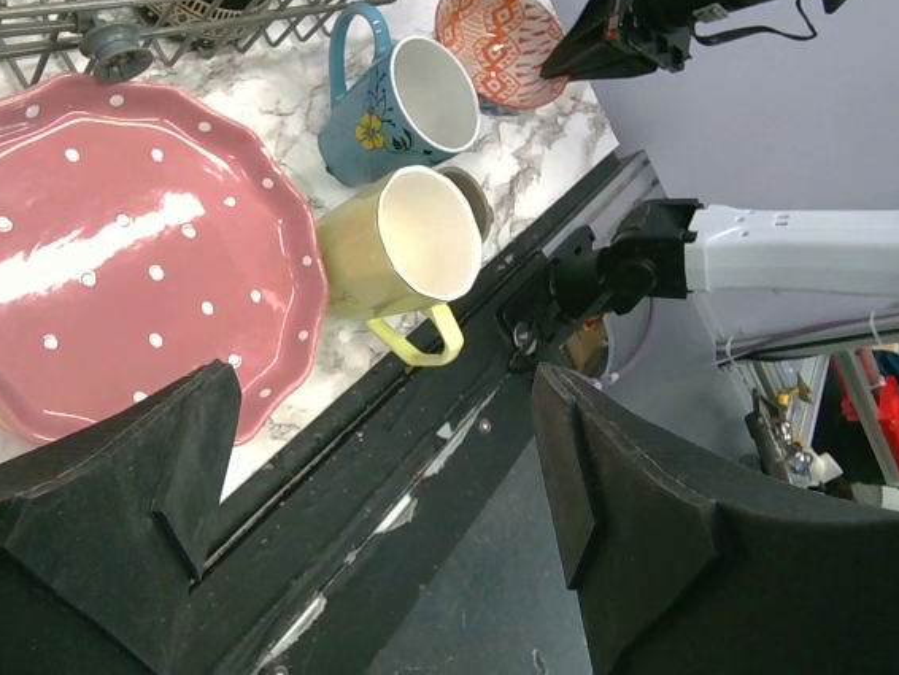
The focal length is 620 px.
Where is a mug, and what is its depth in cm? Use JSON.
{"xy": [415, 131], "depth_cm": 39.0}
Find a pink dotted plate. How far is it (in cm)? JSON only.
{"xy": [111, 239], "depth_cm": 30.7}
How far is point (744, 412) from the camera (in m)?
0.87
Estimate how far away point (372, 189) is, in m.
0.36
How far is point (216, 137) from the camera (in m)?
0.35
